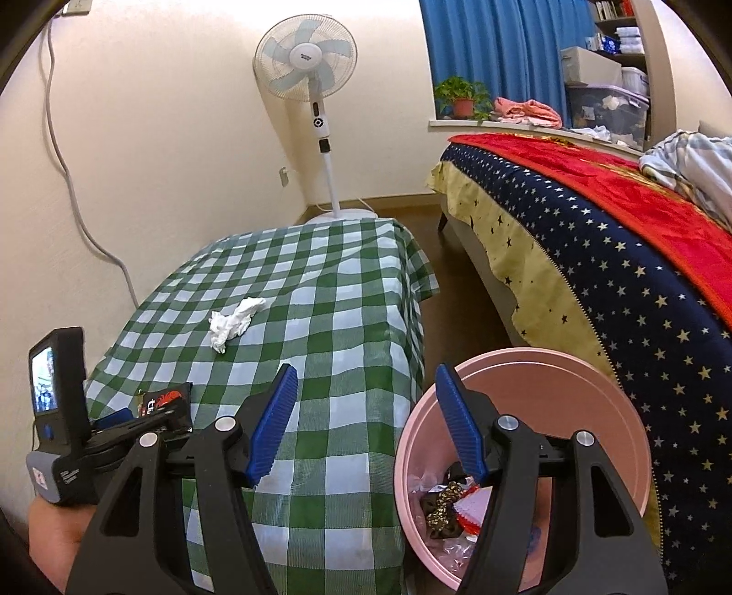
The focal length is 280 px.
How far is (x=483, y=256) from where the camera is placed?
646mm

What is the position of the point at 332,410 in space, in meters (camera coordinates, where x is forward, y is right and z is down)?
(0.218, -0.027, 0.090)

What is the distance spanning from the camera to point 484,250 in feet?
2.09

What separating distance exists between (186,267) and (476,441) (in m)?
0.61

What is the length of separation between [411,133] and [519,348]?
1.38m

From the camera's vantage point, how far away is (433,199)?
1.49 metres

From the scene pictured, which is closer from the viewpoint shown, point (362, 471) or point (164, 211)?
point (362, 471)

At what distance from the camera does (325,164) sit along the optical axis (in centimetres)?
119.4

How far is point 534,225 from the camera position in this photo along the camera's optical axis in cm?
36.2

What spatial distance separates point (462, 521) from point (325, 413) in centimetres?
24.9

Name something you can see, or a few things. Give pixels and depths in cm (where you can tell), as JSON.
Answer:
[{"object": "starred cover", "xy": [618, 275]}, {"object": "standing fan", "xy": [320, 92], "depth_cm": 97.5}, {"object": "packet", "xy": [165, 403]}, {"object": "pink bin", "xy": [564, 393], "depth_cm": 23.9}]

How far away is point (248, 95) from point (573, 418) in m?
1.28

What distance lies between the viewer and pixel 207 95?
55.9 cm

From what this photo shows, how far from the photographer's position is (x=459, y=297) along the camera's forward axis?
0.88m

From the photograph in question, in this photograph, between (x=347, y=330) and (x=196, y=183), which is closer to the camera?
(x=347, y=330)

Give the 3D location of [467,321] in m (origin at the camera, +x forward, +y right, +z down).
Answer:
(0.788, 0.298, 0.059)

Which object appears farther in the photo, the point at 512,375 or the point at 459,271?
the point at 459,271

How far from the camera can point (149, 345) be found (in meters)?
0.32
